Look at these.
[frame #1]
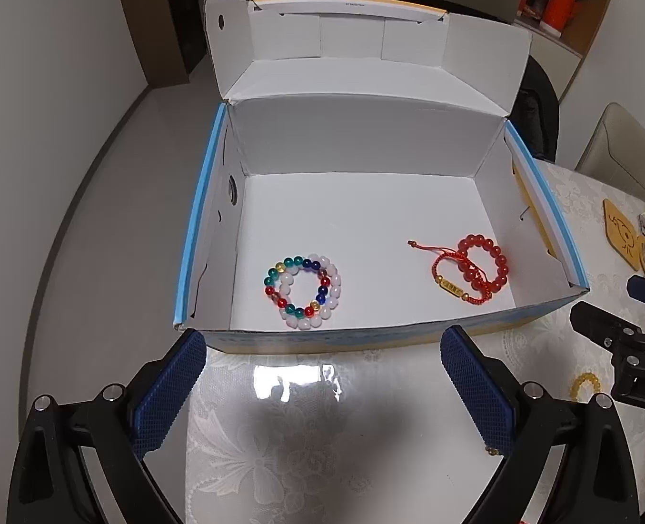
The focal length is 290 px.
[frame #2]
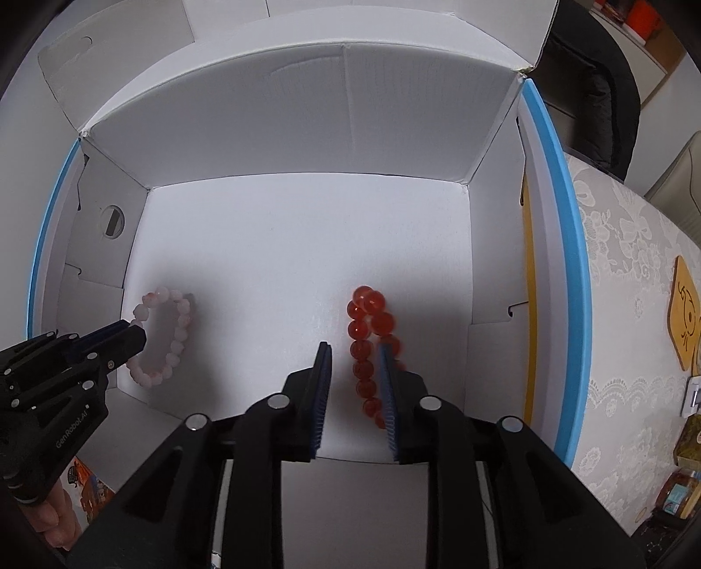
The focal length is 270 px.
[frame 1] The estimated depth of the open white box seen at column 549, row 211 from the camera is 229 millimeters.
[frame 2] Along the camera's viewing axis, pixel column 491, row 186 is 148 millimeters out.
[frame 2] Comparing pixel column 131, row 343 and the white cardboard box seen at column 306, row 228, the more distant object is the white cardboard box seen at column 306, row 228.
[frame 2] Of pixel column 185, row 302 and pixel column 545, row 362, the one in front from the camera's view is pixel column 545, row 362.
